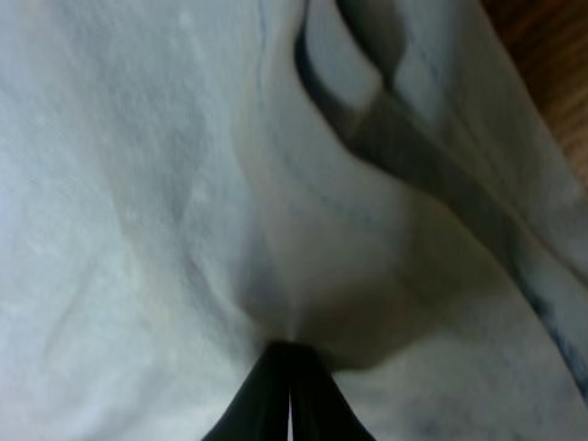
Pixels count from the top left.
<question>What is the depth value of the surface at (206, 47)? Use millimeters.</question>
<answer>Close to 69 millimeters.</answer>
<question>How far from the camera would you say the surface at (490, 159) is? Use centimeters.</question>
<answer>6.7 centimeters, roughly.</answer>
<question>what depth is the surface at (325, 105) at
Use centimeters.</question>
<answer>Around 6.8 centimeters.</answer>
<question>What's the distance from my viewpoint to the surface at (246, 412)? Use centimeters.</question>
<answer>Depth: 6.1 centimeters.</answer>
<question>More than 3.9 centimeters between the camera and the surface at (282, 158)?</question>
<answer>Yes</answer>
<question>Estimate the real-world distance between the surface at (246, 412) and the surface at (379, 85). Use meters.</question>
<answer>Close to 0.056 meters.</answer>
